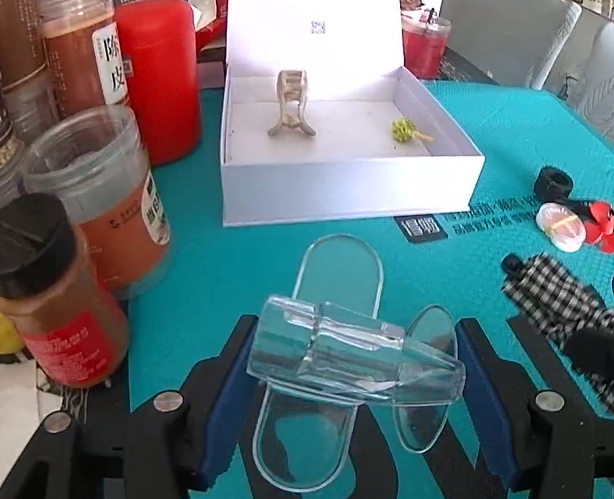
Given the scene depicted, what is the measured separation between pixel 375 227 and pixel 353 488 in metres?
0.21

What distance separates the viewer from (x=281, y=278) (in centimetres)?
28.3

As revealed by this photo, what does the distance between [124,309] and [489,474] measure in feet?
0.83

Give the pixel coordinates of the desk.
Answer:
(486, 145)

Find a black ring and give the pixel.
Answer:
[554, 184]

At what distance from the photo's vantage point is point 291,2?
1.371 feet

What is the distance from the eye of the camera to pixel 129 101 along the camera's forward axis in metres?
0.31

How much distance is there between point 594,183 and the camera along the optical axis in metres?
0.40

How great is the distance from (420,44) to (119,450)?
1.972 ft

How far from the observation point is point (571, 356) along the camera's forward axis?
13.8 centimetres

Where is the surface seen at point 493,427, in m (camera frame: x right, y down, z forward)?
(0.039, 0.040, 0.074)

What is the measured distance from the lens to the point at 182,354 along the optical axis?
0.774 feet

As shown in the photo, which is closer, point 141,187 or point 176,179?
point 141,187

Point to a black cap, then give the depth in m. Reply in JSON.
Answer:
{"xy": [26, 246], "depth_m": 0.155}

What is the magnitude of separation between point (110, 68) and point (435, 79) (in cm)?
52.8

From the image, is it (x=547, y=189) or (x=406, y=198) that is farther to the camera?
(x=547, y=189)

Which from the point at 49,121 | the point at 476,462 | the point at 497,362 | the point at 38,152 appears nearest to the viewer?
the point at 497,362

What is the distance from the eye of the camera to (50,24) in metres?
0.20

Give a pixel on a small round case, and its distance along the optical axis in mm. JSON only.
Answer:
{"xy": [561, 226], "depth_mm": 317}

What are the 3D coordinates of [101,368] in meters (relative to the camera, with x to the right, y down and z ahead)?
(-0.125, 0.073, 0.210)

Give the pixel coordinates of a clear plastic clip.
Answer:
[357,355]

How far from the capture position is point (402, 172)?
0.30 meters
